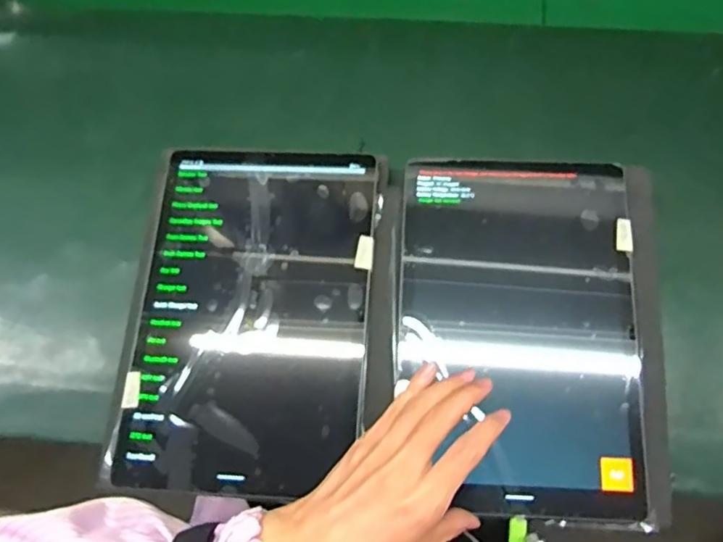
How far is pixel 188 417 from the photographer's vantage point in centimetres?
40.6

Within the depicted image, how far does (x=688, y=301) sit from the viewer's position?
0.426m

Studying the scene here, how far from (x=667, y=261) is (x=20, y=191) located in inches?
21.27

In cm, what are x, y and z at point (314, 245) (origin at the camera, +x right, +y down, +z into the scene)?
(-3.5, -1.9, 43.5)

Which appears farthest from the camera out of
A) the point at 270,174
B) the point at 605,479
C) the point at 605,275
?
the point at 270,174

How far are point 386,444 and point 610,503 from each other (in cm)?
15.8

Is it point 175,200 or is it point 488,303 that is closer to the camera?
point 488,303

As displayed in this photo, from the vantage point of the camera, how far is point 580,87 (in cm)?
49.1

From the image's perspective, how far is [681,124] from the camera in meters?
0.464

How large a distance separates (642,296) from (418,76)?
26.7cm

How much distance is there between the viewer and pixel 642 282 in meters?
0.406

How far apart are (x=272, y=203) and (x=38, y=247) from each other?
21.5 cm

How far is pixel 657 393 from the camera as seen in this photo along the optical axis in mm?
386

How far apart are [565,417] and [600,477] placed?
0.044 meters

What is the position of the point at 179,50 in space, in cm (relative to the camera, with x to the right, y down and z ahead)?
(-16.1, -19.6, 52.7)

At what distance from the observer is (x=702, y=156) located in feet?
1.483

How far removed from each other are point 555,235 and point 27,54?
0.496m

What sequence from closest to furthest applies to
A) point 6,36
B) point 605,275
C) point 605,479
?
point 605,479 < point 605,275 < point 6,36

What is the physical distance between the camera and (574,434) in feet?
1.255

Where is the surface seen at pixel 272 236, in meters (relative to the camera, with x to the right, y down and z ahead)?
(-0.067, -0.026, 0.442)

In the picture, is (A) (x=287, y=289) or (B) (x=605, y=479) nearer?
(B) (x=605, y=479)

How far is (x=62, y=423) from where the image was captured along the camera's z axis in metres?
0.455

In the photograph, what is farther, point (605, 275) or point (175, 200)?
point (175, 200)
